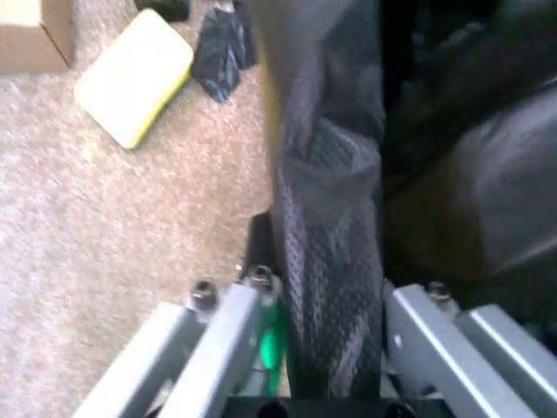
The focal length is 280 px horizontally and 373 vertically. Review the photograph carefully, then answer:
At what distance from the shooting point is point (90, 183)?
29.9 centimetres

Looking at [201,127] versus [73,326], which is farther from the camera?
[201,127]

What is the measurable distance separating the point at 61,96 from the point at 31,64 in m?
0.032

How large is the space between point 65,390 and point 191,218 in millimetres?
167

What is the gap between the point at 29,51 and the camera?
28.0cm

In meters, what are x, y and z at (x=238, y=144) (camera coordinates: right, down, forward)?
(-0.046, -0.061, 0.344)

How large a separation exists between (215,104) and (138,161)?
0.333 ft

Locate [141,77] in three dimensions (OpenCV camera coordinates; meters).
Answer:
(-0.145, -0.109, 0.303)

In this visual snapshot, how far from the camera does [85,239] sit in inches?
11.36

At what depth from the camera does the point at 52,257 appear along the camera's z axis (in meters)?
0.279

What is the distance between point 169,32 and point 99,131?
113 mm

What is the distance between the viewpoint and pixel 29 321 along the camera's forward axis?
0.266 m

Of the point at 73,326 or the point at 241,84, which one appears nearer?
the point at 73,326

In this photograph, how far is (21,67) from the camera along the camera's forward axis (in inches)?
11.53

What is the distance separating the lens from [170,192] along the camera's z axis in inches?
12.43

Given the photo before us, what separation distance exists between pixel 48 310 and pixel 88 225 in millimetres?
69

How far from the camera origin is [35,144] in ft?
0.958

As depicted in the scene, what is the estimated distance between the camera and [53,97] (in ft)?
0.996

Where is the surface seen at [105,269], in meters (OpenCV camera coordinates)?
(-0.175, 0.044, 0.288)

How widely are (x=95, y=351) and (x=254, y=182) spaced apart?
20.8 centimetres

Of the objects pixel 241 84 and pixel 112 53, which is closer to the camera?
pixel 112 53
